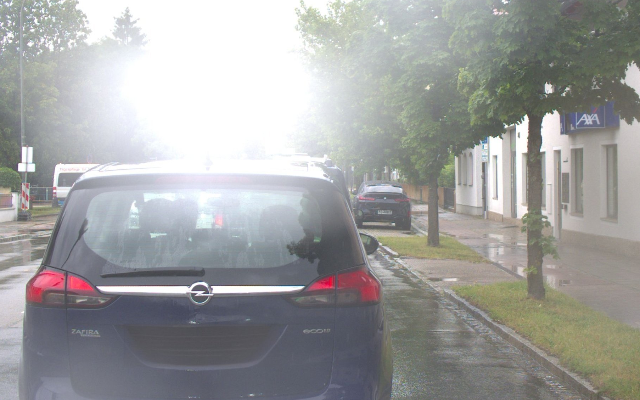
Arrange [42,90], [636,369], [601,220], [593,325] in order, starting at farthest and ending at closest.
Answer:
[42,90], [601,220], [593,325], [636,369]

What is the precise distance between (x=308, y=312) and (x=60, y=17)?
52.7 m

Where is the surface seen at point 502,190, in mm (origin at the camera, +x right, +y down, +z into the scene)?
(6934, -366, 46114)

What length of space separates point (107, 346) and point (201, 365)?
42cm

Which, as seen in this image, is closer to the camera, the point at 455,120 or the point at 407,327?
the point at 407,327

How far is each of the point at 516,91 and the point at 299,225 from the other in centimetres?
959

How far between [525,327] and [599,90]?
332cm

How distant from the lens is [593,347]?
10.7m

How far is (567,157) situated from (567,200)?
1.15 m

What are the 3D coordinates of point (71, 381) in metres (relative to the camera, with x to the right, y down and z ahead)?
(-1.09, 0.79, 5.30)

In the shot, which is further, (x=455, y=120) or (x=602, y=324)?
(x=455, y=120)

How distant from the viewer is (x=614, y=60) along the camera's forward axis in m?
13.6

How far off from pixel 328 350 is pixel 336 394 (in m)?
0.21

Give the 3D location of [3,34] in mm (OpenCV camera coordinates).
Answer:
(-14034, -7260, 53691)

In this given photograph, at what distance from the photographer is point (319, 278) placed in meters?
5.34

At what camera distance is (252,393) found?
5.26 meters

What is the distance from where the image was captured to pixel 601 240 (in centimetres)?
2761

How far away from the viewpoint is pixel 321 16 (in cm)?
5673

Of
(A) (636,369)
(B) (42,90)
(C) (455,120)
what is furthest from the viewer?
(B) (42,90)

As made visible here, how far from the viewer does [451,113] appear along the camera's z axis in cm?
2794

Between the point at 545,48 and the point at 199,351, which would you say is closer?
the point at 199,351

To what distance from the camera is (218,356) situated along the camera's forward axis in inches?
210

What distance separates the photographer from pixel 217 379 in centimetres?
527
